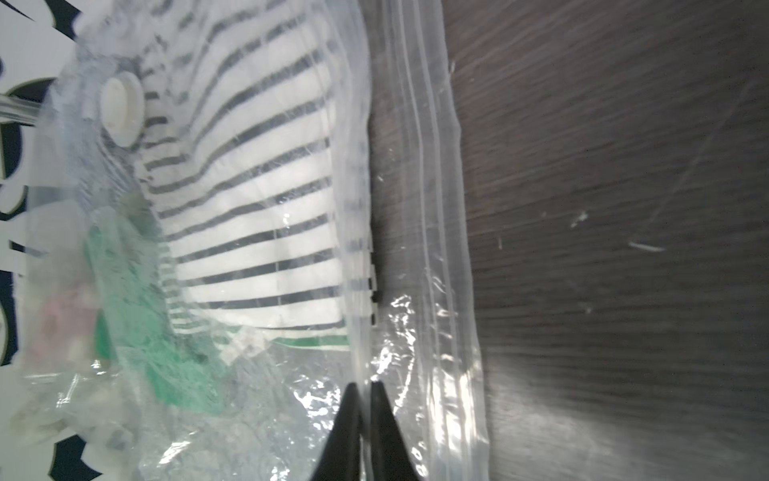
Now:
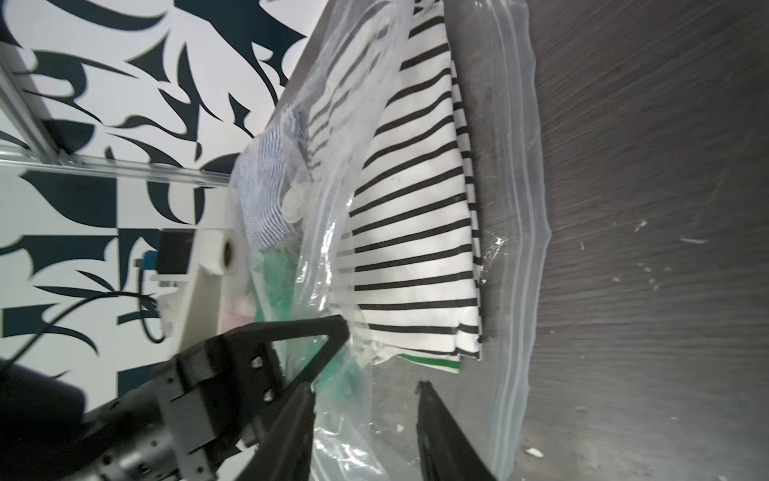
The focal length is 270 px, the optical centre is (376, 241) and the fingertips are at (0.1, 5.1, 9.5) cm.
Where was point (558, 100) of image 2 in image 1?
[485, 16]
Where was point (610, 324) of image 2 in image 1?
[524, 354]
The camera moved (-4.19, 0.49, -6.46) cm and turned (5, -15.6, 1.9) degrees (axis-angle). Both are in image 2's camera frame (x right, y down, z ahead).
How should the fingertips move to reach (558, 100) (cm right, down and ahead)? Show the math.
Same point in image 1: (485, 16)
Lens distortion: small
Corrected for the turn = (485, 16) rotated by (-5, 15.6, -1.9) degrees = (563, 18)
Parallax in y = 18 − 100 = -82 px
Pixels from centre = 18 − 241 = -223 px
Depth = (focal length × move down − pixels from centre × move ahead) ÷ parallax = (270 × 0.49 − (-223) × (-6.46)) ÷ (-82) = (132.3 − 1440.58) ÷ (-82) = -1308.28 ÷ (-82) = 16.0 cm
Right of the camera ≈ 10.9 cm
Down from the camera ≈ -7.8 cm
From the fingertips = (right, down, depth) − fingertips = (10.9, -7.8, 16.0) − (0.1, 5.1, 9.5) = (10.8, -12.9, 6.5) cm
Would closing now pinch that exact spot? no
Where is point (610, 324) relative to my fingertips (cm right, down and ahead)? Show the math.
Same point in image 1: (524, 354)
Lens distortion: small
Corrected for the turn = (524, 354) rotated by (-5, 15.6, -1.9) degrees = (657, 406)
Parallax in y = 406 − 324 = 82 px
Pixels from centre = 406 − 241 = 165 px
Depth = (focal length × move down − pixels from centre × move ahead) ÷ parallax = (270 × 0.49 − 165 × (-6.46)) ÷ 82 = (132.3 − (-1065.9)) ÷ 82 = 1198.2 ÷ 82 = 14.6 cm
Right of the camera ≈ 12.7 cm
Down from the camera ≈ 4.2 cm
From the fingertips = (right, down, depth) − fingertips = (12.7, 4.2, 14.6) − (0.1, 5.1, 9.5) = (12.6, -0.9, 5.1) cm
Would closing now pinch that exact spot? no
